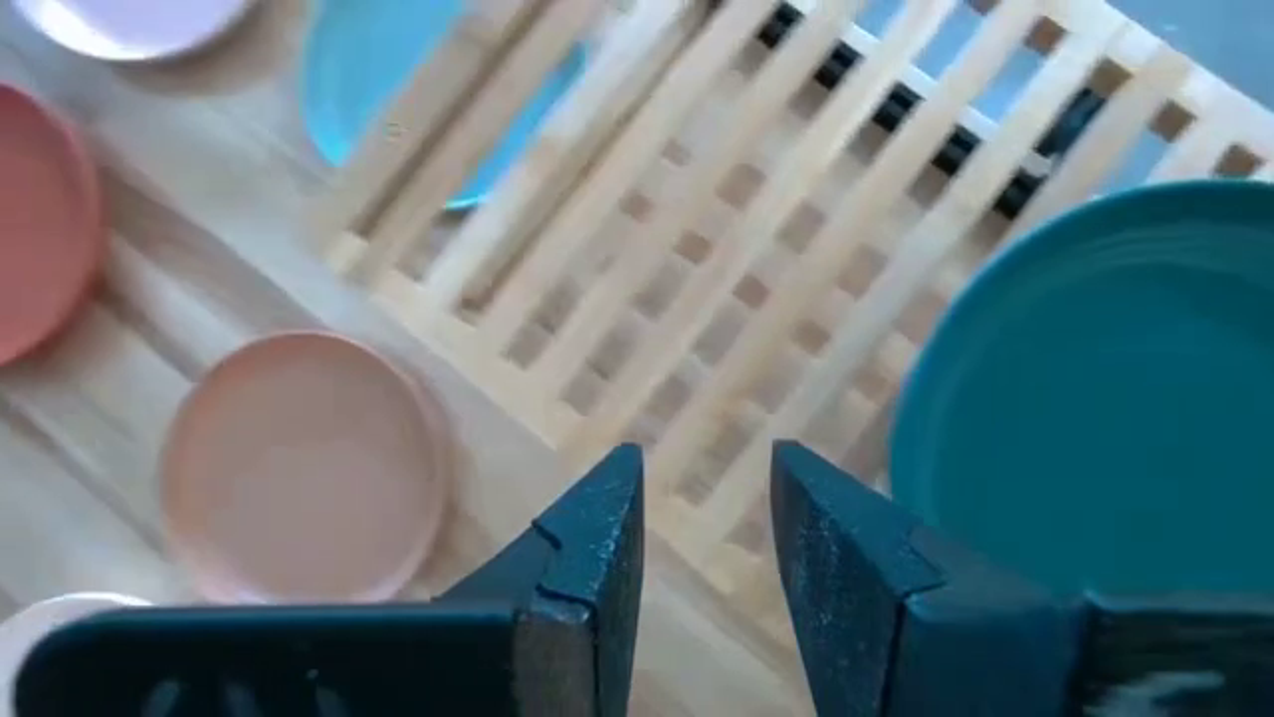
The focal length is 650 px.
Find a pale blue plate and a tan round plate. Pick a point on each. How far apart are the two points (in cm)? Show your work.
Pale blue plate: at (373, 38), depth ≈ 43.2 cm
Tan round plate: at (307, 451), depth ≈ 41.9 cm
Difference in the image plane ≈ 27.8 cm
Depth difference = 43.2 - 41.9 = 1.3 cm
Total distance = √(difference in the image plane² + depth difference²) = √(27.8² + 1.3²) = 27.8 cm
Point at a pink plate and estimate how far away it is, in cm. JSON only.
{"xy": [122, 30], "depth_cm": 44.7}
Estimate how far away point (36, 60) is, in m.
0.45
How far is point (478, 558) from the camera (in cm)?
40.9
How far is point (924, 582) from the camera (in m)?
0.06
